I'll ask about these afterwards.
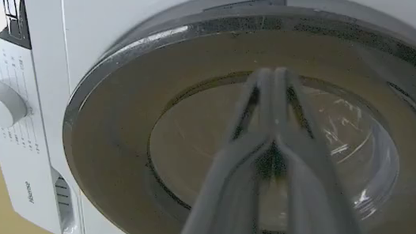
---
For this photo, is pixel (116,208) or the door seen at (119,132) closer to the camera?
the door seen at (119,132)

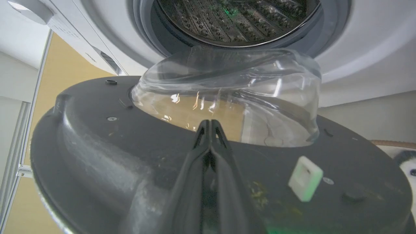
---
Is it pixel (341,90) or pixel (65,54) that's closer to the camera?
pixel (341,90)

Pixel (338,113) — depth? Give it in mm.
545 millimetres

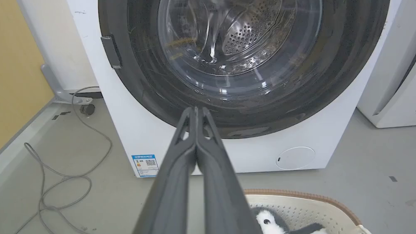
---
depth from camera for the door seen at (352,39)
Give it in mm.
350 millimetres

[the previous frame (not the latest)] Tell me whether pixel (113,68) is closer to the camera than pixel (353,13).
no

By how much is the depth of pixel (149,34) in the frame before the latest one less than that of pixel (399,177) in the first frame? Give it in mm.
131 millimetres

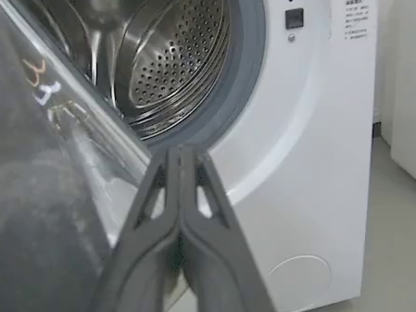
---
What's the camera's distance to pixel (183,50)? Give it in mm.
861 millimetres

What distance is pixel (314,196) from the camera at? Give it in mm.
617 millimetres

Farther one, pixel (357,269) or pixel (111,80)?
pixel (111,80)

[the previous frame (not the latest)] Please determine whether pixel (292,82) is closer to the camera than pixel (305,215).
yes

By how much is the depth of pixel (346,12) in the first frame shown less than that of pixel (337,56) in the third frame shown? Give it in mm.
85 millimetres

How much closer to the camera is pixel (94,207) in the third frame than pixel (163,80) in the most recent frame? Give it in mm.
256 millimetres

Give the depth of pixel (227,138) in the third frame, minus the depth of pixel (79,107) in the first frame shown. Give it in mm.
76 millimetres

